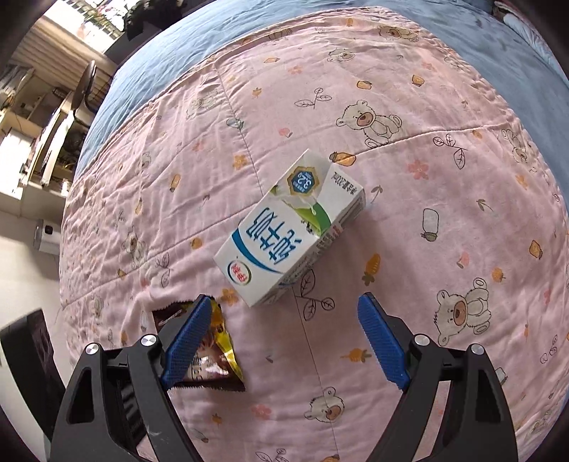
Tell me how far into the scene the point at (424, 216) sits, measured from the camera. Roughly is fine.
Approx. 0.14 meters
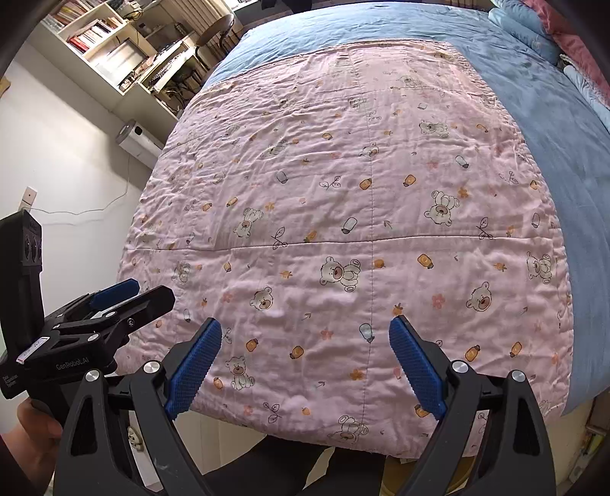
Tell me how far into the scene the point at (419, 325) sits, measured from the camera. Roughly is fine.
Approx. 0.26 meters
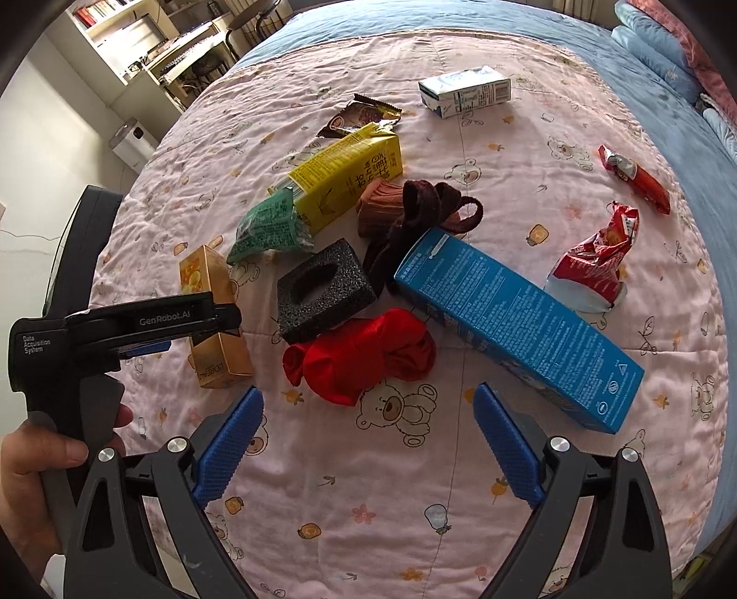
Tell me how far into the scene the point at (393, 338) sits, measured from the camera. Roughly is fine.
Approx. 0.17 meters
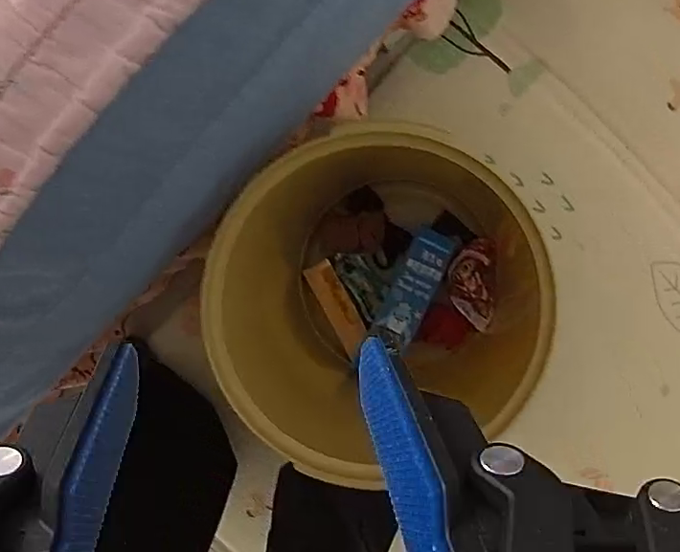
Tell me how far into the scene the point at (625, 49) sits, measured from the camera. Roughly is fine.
Approx. 0.63 meters
